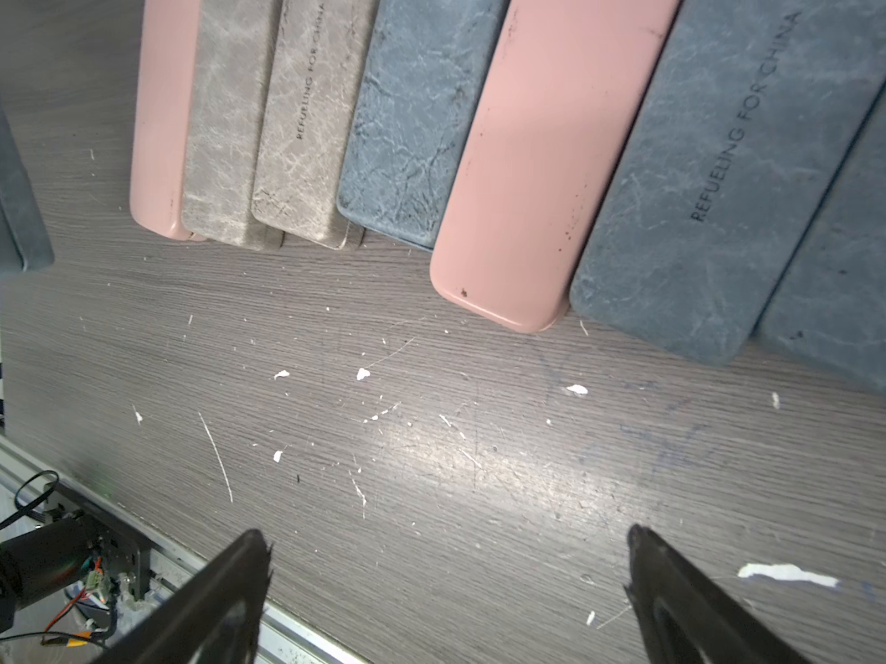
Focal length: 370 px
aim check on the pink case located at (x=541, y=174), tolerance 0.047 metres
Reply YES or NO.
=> NO.
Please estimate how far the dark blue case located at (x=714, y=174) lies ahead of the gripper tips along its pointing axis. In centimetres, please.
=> Roughly 8.4 centimetres.
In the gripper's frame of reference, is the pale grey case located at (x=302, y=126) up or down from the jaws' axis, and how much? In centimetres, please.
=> It's 9.2 centimetres up in the gripper's frame.
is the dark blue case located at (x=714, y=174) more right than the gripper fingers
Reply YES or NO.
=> YES.
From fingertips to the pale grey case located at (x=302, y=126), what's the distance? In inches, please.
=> The gap is 8.8 inches.
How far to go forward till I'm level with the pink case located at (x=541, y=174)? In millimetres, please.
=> I'd say 114 millimetres.
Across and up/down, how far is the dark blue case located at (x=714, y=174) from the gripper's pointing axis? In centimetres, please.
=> Shift 9.2 centimetres right and 7.6 centimetres up.
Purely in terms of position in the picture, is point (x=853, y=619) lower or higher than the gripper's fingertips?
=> In the picture, point (x=853, y=619) appears lower than the gripper's fingertips.
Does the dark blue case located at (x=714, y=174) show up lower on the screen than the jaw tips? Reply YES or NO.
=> NO.
